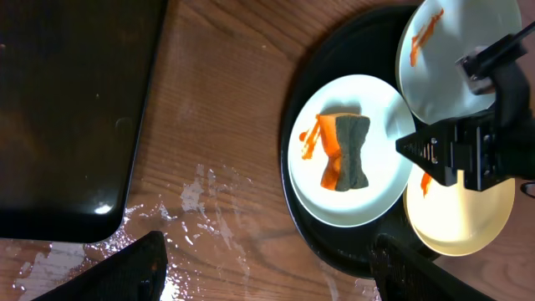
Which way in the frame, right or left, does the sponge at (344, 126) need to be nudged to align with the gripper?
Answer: Left.
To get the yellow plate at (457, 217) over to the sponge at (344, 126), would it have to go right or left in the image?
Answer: Left.
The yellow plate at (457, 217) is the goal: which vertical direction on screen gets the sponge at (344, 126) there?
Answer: Down.
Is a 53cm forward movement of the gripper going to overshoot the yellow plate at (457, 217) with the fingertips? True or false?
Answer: True.
